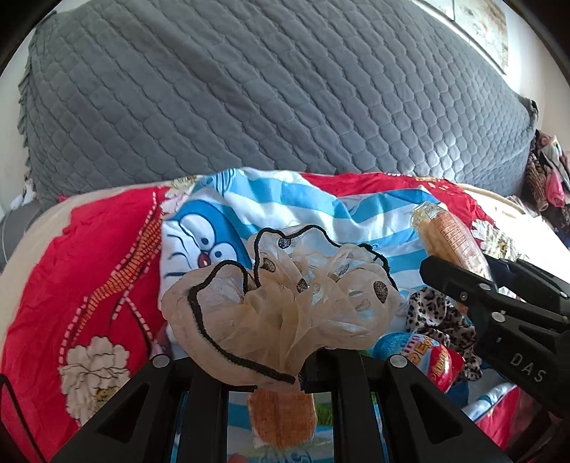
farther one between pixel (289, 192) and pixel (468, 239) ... Pixel (289, 192)
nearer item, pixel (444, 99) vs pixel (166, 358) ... Pixel (166, 358)
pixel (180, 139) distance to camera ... 352 mm
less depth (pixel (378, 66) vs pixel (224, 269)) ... Pixel (224, 269)
